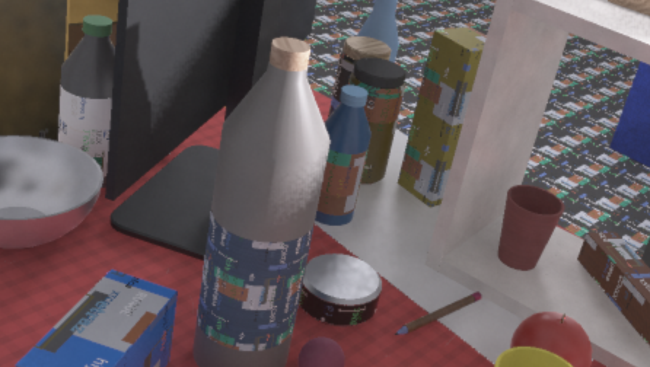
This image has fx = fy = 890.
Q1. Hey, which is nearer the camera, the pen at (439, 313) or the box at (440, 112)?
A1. The pen.

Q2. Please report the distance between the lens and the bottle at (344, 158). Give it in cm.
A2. 101.2 cm.

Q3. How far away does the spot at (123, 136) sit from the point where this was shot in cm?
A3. 74.8 cm.

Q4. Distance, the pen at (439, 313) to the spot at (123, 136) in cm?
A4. 38.1 cm.

